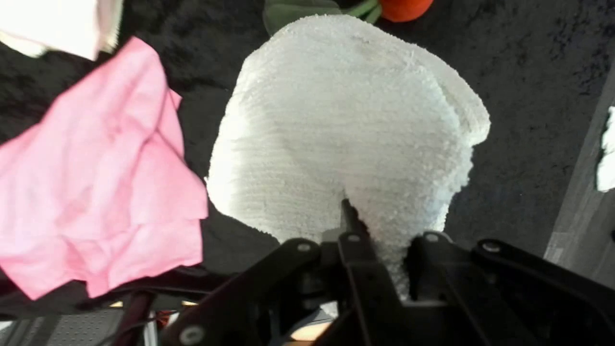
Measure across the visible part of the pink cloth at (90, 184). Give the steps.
True span ~ 23.2 cm
Endpoints: (66, 91), (118, 286)
Span in the image = sqrt((118 - 66)**2 + (286 - 91)**2) = 202 px
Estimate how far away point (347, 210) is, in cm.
15.3
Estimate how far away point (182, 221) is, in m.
0.443
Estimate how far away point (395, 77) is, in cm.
14.6
